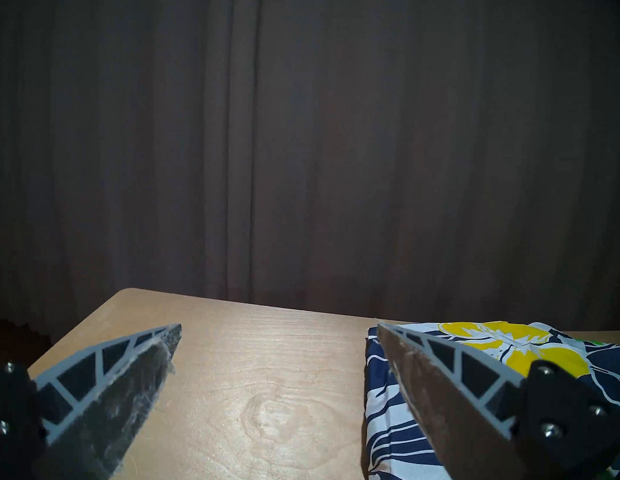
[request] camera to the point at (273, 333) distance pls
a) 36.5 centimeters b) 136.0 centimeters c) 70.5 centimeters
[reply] a
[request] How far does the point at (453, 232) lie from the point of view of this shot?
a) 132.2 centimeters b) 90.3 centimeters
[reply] b
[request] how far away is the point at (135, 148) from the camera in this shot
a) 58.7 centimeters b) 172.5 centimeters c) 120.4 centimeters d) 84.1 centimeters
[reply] d
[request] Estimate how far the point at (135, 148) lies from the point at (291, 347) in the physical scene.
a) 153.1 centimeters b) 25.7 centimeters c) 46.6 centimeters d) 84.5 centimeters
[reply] d
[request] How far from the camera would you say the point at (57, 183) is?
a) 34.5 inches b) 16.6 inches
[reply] a
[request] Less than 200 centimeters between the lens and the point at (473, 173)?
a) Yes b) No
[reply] a
